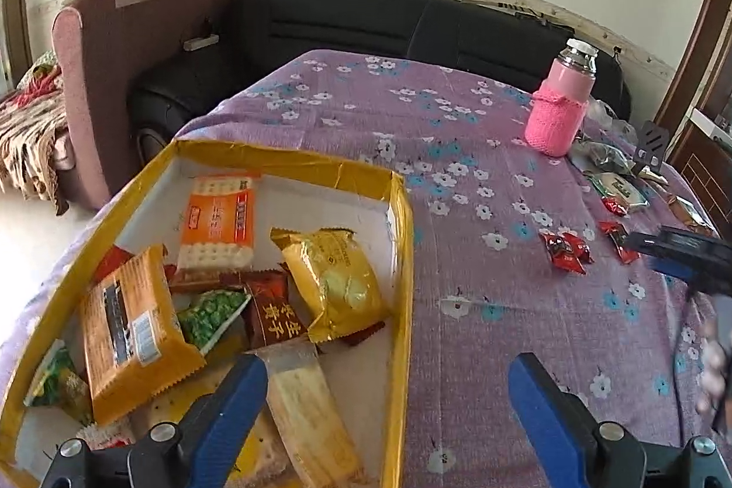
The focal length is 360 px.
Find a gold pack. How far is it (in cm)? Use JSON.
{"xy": [334, 280], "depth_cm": 21.8}
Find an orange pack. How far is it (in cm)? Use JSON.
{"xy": [135, 333], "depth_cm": 15.8}
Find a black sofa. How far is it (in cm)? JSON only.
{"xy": [404, 29], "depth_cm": 128.4}
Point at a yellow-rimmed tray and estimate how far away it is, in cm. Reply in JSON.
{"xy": [399, 345], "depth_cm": 21.5}
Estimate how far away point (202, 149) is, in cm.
29.6
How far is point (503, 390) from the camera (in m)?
0.235
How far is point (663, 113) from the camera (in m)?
1.261
